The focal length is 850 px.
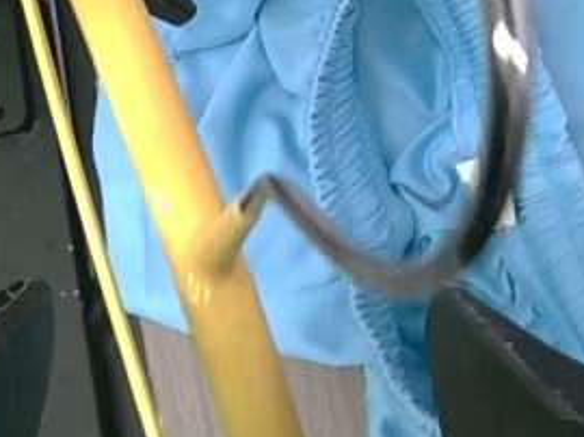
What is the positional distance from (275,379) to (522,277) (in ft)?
0.79

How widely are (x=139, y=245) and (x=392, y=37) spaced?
0.15 meters

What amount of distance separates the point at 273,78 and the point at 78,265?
0.440 feet

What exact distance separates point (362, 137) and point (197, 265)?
24.2 cm

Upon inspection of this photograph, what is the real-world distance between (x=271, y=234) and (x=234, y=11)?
0.342ft

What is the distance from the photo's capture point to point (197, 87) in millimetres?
396

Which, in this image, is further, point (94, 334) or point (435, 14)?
point (94, 334)

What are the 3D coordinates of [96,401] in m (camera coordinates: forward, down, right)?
(0.409, 0.089, -0.095)

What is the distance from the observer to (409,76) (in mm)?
375

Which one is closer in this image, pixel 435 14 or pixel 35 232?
pixel 435 14

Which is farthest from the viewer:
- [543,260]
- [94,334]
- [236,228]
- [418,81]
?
[94,334]

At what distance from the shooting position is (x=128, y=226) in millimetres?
408

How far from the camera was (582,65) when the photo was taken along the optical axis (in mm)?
363

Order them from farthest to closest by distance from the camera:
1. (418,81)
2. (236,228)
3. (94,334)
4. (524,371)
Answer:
(94,334)
(418,81)
(236,228)
(524,371)

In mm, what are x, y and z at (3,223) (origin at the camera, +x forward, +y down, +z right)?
(420, 3, -146)

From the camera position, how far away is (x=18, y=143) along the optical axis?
0.42m

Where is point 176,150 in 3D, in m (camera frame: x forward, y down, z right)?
(0.130, -0.011, -0.018)

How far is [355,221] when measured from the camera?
34.4 cm

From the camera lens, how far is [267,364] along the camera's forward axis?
4.81 inches

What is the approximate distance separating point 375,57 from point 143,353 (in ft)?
0.59

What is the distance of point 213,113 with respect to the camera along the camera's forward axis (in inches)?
15.23

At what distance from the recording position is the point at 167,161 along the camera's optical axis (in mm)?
129

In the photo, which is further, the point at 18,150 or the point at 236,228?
the point at 18,150
